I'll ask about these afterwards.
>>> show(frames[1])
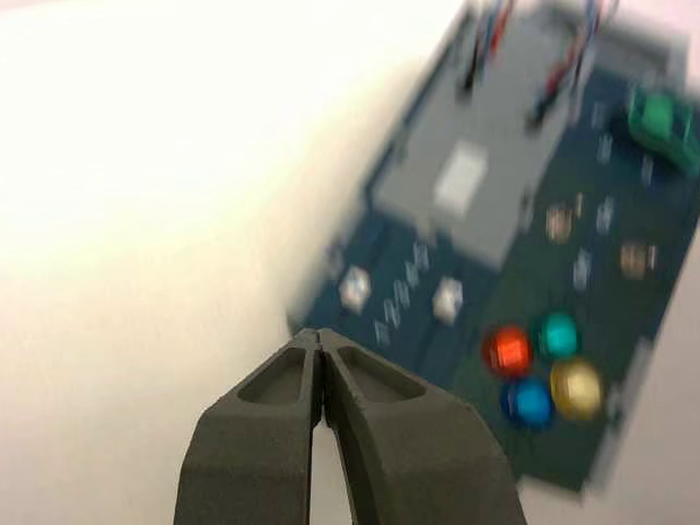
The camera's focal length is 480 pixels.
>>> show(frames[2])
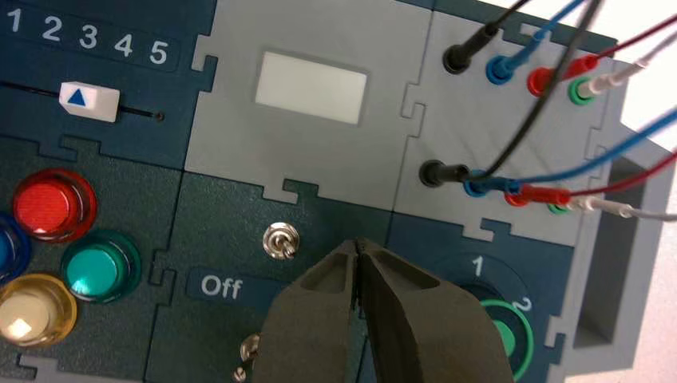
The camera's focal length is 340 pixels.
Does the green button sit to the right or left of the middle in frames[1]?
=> Right.
